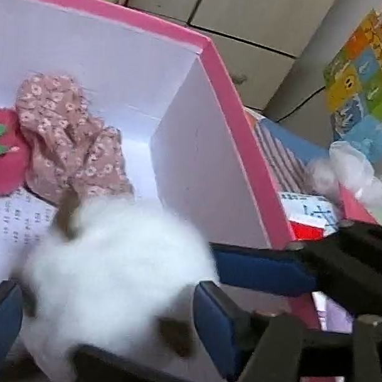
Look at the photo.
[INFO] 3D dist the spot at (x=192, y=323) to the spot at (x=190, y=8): 985mm
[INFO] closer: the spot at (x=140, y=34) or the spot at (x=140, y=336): The spot at (x=140, y=336)
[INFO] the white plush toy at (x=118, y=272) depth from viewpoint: 153mm
